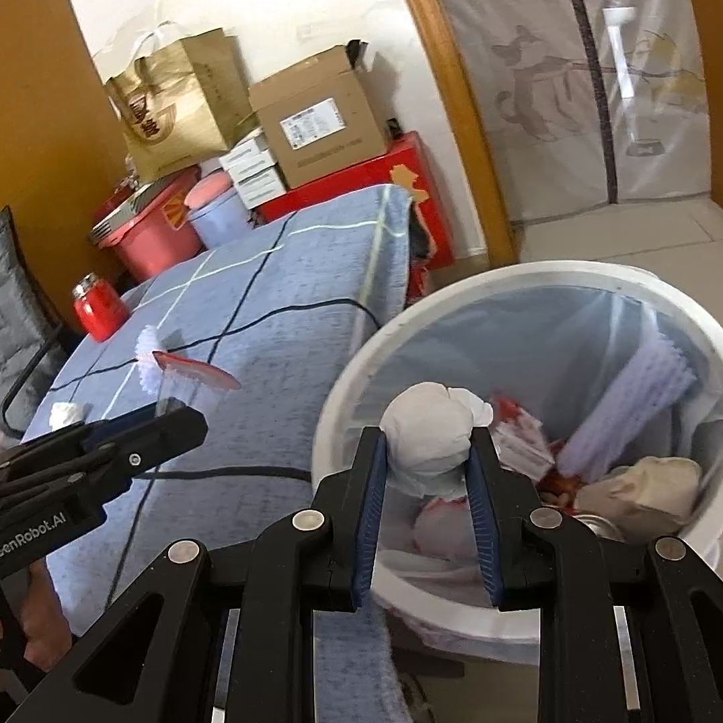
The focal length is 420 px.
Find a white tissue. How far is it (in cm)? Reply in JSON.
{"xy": [430, 421], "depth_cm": 11.9}
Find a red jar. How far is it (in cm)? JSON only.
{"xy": [101, 312], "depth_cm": 52.0}
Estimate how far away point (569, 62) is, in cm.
96.7
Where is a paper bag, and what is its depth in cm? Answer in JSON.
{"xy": [179, 99], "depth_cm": 68.1}
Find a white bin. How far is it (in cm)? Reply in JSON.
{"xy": [538, 333], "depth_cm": 29.9}
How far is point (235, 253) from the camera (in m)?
0.554
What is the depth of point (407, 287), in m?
0.425
